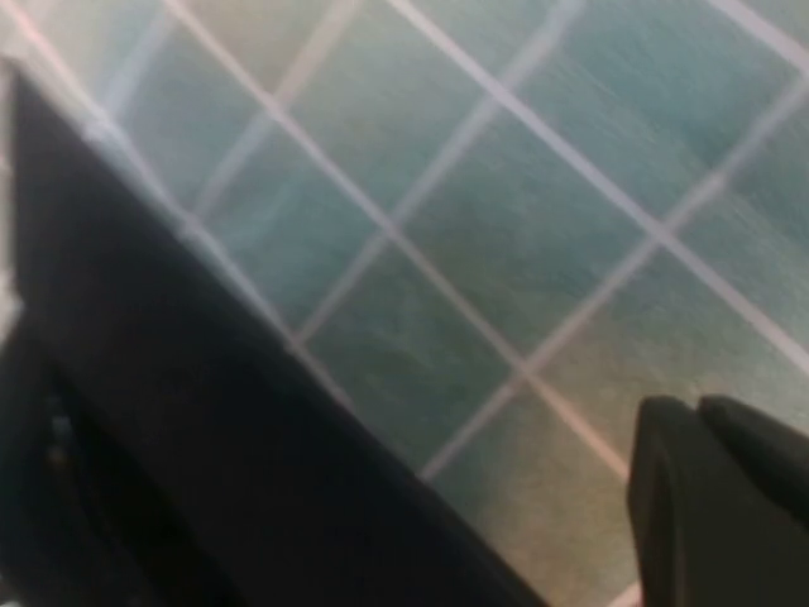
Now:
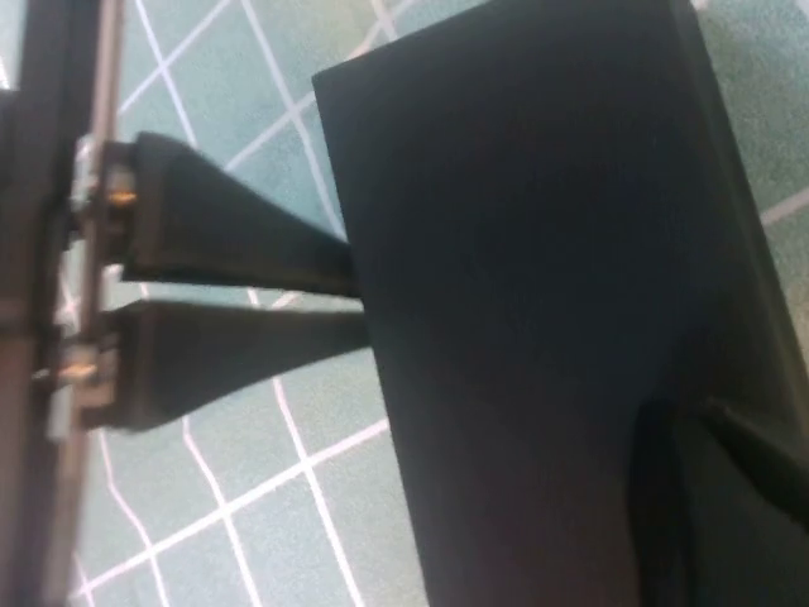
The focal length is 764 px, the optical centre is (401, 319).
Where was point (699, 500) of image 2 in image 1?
on the gripper
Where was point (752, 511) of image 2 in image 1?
on the gripper
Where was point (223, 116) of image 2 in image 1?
out of view
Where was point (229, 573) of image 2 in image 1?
out of view
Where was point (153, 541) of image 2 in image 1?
out of view
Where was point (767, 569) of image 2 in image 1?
on the gripper
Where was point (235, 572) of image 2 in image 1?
out of view
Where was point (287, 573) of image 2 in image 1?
out of view
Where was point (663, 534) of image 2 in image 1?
on the gripper
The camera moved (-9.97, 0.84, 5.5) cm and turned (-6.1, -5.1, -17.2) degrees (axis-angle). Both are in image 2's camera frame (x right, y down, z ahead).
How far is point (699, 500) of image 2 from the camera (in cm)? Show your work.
In image 1: it moves with the camera, so can't triangulate
Estimated depth ≈ 8.6 cm
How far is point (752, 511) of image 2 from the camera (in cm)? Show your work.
In image 1: it moves with the camera, so can't triangulate
Estimated depth ≈ 8.3 cm
